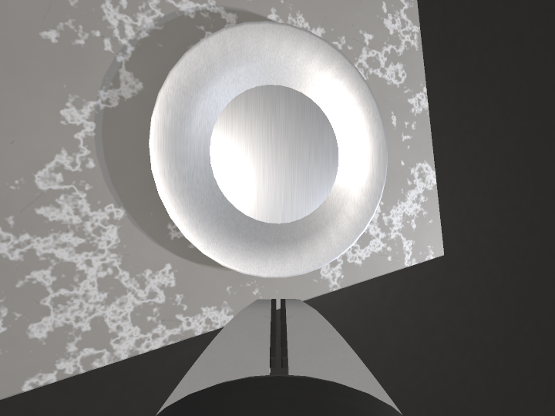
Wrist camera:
| farther target (point (452, 123), point (372, 175)) | Point (452, 123) |
| estimated 3D distance, the plate near (268, 149) to point (62, 54) | 19.1cm |
| the plate near (268, 149) depth (from camera) | 30.9cm |
| depth to point (365, 75) | 35.2cm |
